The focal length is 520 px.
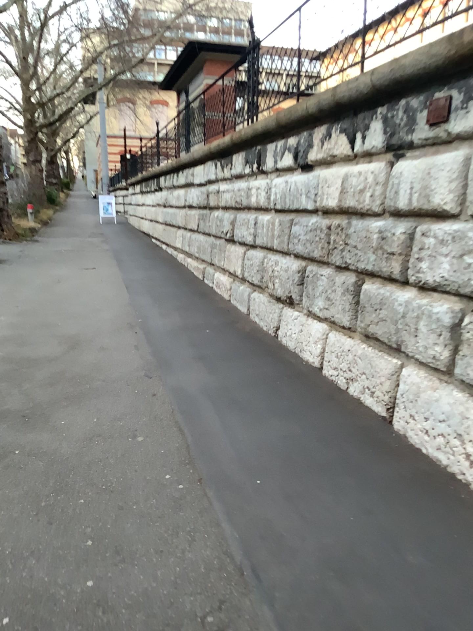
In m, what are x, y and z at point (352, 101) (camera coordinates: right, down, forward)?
(0.90, -1.60, 4.02)

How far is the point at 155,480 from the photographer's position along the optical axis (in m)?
2.75

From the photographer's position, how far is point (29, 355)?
4840 millimetres

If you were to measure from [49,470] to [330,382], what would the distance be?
90.0 inches

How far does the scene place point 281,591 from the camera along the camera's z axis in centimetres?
197

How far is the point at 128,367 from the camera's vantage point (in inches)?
176

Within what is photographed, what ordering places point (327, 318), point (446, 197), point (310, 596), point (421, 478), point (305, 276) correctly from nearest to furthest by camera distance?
point (310, 596) → point (421, 478) → point (446, 197) → point (327, 318) → point (305, 276)

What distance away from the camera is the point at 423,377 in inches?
127

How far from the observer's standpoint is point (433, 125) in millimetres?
3227

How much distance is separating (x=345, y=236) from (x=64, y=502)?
2.86 metres

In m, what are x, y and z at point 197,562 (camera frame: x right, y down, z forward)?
(-0.16, 1.03, 2.13)

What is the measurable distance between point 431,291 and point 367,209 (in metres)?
0.99

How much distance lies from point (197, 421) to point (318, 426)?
79cm

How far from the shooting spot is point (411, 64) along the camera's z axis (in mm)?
3291

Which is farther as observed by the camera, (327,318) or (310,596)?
(327,318)

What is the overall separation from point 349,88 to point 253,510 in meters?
3.16

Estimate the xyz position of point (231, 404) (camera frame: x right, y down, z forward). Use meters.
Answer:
(-0.03, 0.69, 3.74)

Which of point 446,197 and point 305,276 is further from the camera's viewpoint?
point 305,276

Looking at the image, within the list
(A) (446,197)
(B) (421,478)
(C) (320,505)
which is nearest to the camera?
(C) (320,505)

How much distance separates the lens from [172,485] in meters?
2.70

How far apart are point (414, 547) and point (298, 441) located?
1053 millimetres

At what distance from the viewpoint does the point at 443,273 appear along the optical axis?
10.2 feet
